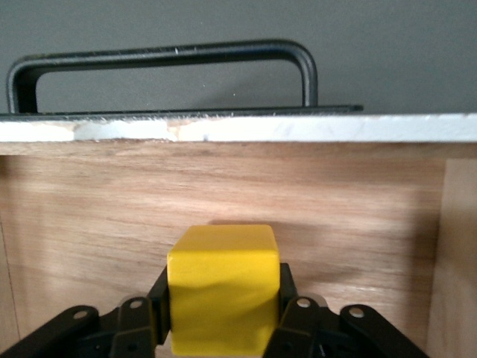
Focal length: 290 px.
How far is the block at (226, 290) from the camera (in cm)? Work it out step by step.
Real size ≈ 4.6 cm
Edge pixels: (169, 290), (279, 290)
Size in the image = 279 − 169 = 110 px
Depth = focal length × real size / size in the image = 290 × 4.6 / 110 = 12.1 cm
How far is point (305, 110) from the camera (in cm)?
12.9
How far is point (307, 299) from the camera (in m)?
0.117
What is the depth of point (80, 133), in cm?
11.8
